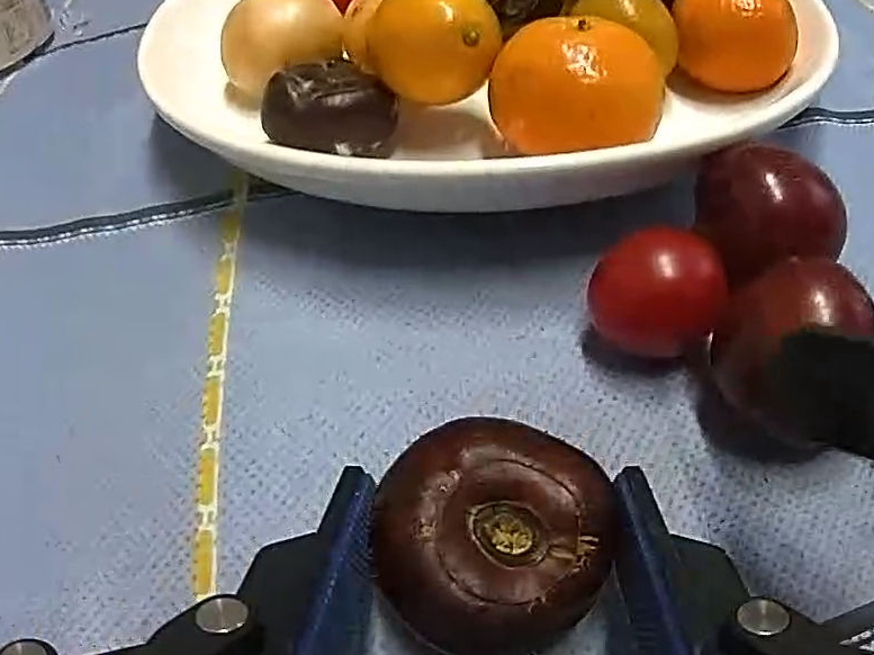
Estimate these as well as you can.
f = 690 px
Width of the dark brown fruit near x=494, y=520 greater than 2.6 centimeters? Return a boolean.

True

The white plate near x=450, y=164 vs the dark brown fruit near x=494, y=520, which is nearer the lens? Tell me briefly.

Closer: the dark brown fruit

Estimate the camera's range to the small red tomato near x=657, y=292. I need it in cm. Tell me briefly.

Somewhere near 14.3 centimeters.

